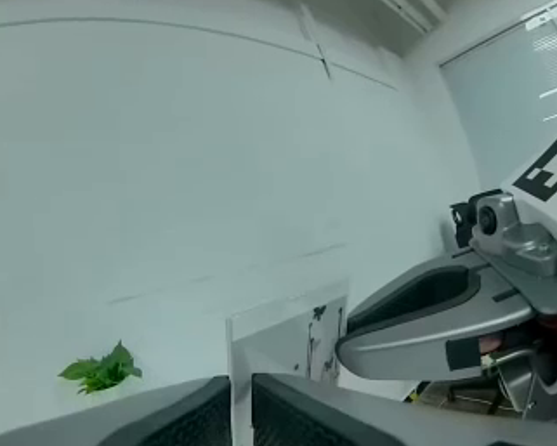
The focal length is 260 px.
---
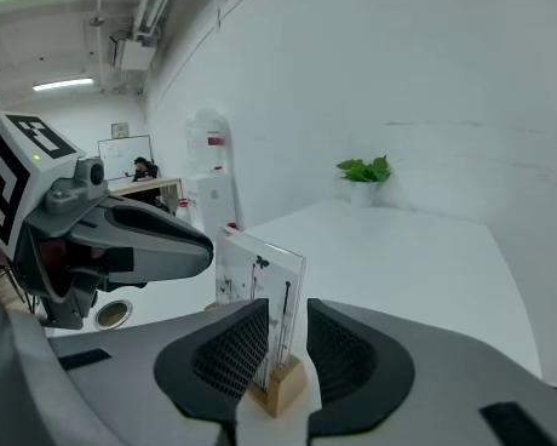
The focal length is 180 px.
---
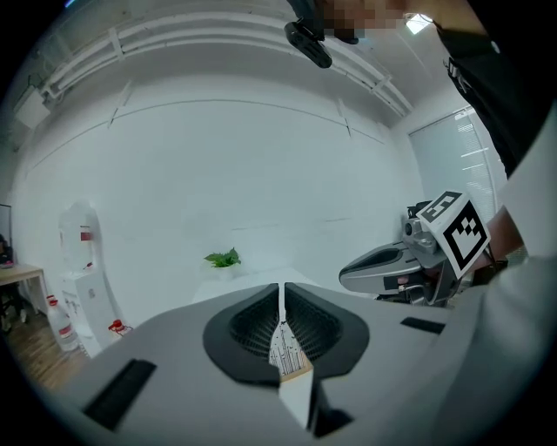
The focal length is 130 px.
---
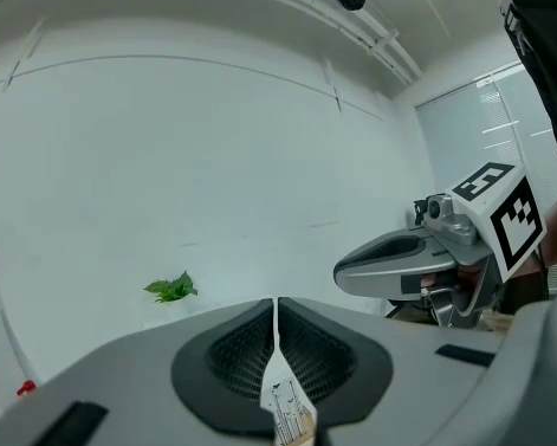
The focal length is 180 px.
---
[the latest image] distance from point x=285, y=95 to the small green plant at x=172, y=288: 124.0cm
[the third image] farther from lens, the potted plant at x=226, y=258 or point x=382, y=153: point x=382, y=153
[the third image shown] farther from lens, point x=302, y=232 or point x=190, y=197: point x=302, y=232
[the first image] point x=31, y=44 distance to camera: 61.4cm
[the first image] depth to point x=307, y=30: 143.3cm
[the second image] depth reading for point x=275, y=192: 103.0cm
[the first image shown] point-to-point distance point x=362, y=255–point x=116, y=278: 102.0cm
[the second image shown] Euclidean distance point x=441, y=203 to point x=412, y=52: 50.9cm
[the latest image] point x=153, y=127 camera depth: 65.6cm
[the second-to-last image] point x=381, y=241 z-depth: 117.3cm
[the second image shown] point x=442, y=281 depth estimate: 25.8cm
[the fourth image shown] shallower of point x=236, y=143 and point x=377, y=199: point x=236, y=143
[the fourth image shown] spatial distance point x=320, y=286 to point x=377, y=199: 87.0cm
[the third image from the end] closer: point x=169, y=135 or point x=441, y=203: point x=441, y=203
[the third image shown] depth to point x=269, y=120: 89.2cm
